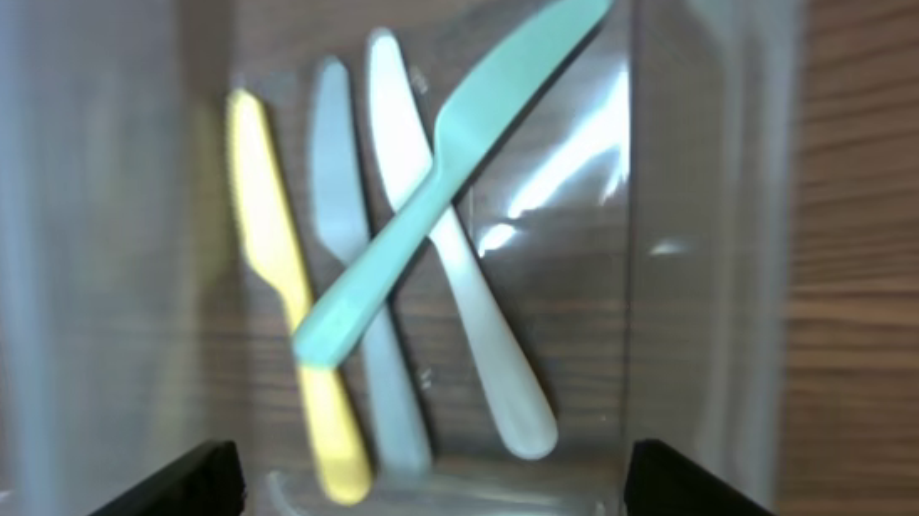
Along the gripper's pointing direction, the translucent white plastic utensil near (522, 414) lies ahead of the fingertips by 9.8 centimeters.
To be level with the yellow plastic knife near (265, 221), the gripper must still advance 14.0 centimeters.
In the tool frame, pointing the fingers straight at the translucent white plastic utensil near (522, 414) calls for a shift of 3.7 centimeters right and 7.1 centimeters down.
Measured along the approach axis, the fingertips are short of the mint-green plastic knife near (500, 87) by 14.4 centimeters.
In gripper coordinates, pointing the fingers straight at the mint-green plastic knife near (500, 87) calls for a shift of 2.7 centimeters right and 4.6 centimeters up.
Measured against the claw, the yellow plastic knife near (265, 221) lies left.
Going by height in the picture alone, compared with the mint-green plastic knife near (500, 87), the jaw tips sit lower.
